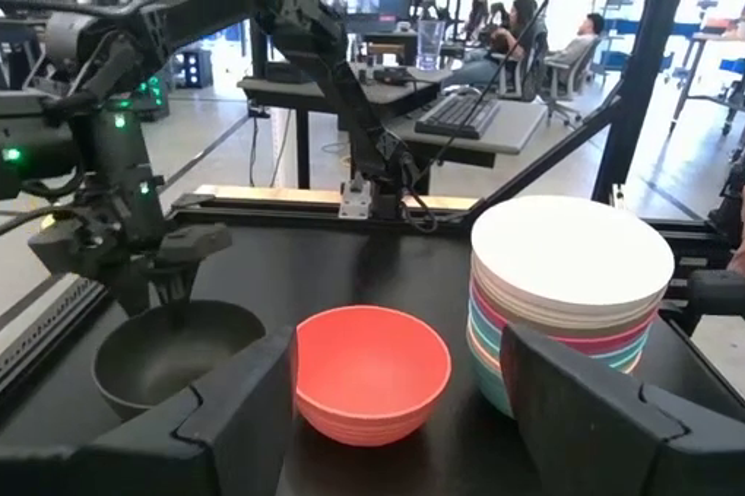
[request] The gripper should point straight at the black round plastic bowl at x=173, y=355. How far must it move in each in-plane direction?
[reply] Left: 20.4 cm; down: 19.7 cm
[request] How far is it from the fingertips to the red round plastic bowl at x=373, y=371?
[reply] 37.9 cm
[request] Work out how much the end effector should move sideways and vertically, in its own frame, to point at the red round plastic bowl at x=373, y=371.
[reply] Right: 0.3 cm; down: 20.7 cm
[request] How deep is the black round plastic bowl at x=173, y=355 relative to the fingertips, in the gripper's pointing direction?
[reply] 33.1 cm
